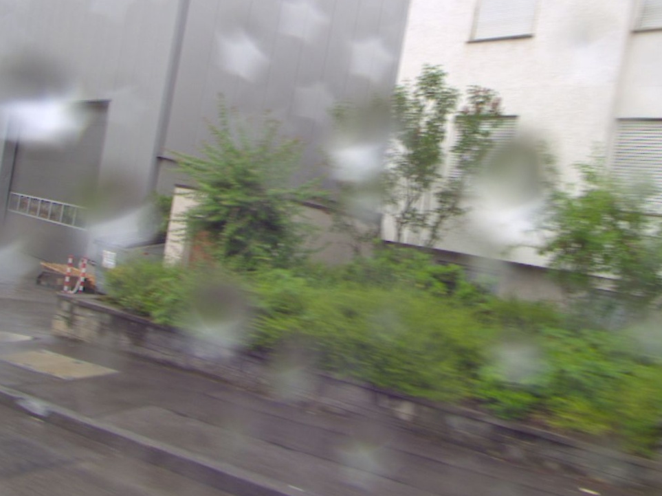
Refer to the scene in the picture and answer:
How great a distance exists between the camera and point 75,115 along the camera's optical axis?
2201 centimetres

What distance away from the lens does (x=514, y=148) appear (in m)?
11.8

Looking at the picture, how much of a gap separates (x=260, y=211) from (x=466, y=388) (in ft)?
13.4

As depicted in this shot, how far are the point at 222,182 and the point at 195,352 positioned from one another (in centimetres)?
277

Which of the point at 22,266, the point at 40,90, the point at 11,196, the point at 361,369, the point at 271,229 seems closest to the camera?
the point at 361,369

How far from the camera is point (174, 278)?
7.98m

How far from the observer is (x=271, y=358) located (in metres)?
6.75

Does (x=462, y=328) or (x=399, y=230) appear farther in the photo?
(x=399, y=230)

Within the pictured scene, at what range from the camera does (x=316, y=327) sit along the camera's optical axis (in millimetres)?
6651

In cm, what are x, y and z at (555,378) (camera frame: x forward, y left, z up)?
(576, -190, -107)

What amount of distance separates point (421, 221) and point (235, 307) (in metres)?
4.55

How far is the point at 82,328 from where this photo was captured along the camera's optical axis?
26.8ft

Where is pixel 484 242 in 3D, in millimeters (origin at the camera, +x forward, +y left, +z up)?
(12018, -2696, 91)

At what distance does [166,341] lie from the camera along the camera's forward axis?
747 cm

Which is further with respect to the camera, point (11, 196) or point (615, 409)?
point (11, 196)

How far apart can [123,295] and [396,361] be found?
390 cm

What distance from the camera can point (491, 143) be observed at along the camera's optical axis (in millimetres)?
10364

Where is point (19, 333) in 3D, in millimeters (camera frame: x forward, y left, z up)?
(8398, 3901, -1035)

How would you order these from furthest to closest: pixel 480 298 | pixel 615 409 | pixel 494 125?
pixel 494 125, pixel 480 298, pixel 615 409

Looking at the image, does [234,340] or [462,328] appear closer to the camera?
[462,328]

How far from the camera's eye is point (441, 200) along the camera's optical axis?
467 inches

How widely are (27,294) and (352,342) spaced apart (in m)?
9.70

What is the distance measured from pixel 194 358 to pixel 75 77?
1665cm
